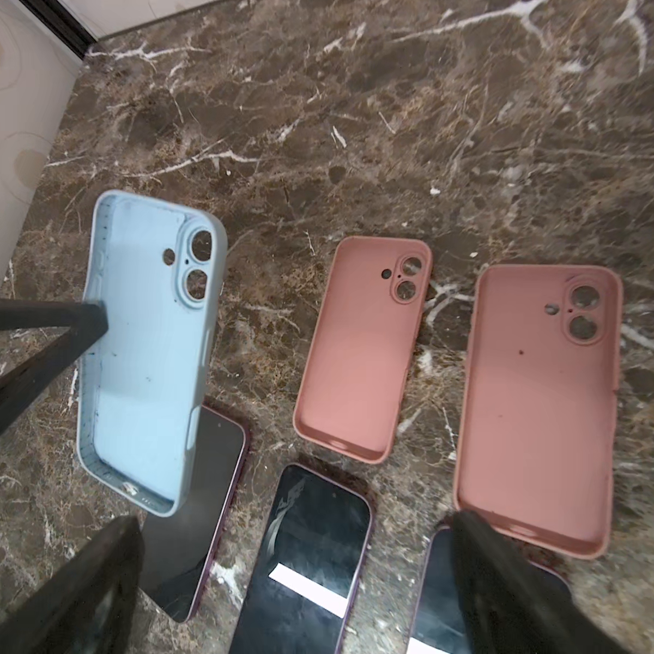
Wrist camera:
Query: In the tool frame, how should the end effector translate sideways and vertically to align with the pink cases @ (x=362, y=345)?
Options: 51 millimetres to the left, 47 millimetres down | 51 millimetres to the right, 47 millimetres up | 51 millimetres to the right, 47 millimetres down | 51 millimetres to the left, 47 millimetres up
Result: 51 millimetres to the right, 47 millimetres down
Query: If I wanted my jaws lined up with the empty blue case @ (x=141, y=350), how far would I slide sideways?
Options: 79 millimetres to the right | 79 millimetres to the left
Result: 79 millimetres to the left
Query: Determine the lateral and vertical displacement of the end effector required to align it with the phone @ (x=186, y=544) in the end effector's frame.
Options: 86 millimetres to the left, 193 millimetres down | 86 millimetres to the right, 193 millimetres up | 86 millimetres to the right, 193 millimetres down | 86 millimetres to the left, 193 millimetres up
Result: 86 millimetres to the left, 193 millimetres down
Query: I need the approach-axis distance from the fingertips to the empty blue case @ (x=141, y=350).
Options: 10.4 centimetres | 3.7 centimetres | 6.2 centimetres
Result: 10.4 centimetres
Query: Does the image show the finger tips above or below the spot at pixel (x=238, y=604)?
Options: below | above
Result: above
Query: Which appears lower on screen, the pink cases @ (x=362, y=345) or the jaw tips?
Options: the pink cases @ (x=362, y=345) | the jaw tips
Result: the jaw tips
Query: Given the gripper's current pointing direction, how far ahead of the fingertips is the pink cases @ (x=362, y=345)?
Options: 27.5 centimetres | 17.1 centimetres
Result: 17.1 centimetres
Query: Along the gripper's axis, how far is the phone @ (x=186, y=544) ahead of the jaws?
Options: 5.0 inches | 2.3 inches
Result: 5.0 inches
